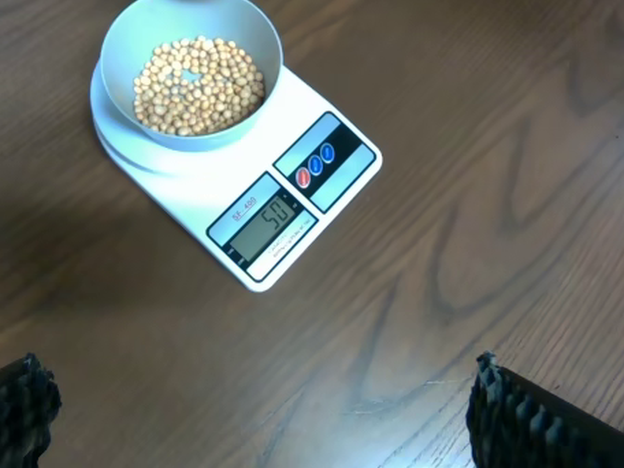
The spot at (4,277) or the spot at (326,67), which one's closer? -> the spot at (4,277)
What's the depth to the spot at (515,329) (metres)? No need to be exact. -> around 0.36 m
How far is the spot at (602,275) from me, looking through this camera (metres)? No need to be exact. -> around 0.38 m
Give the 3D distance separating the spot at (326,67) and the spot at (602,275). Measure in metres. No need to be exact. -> around 0.29 m
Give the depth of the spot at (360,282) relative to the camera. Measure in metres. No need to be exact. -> around 0.35 m
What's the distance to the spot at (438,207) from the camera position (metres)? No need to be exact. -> around 0.38 m
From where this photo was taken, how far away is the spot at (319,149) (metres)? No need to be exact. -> around 0.35 m
